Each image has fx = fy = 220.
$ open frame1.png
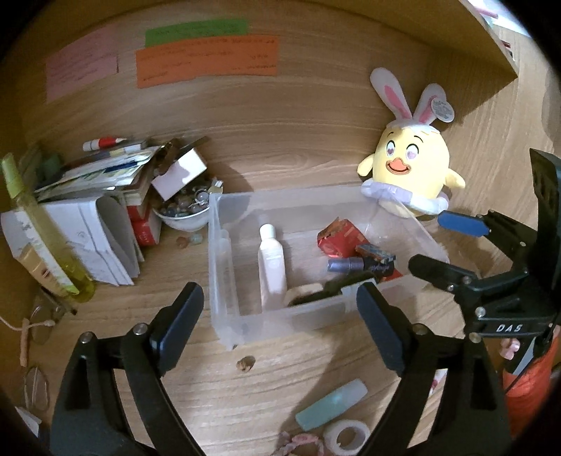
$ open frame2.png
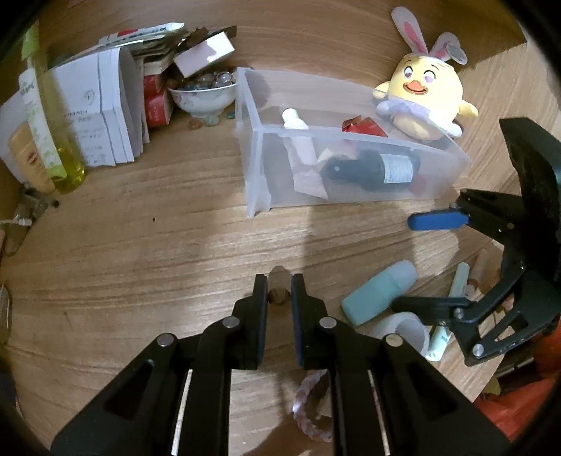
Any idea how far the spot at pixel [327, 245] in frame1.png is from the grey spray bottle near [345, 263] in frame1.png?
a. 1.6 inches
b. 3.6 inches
a
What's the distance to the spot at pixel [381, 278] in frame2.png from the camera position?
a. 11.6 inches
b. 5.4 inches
b
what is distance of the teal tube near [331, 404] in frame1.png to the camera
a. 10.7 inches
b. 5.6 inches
b
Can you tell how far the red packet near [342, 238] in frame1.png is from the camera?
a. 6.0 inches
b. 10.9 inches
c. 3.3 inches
b
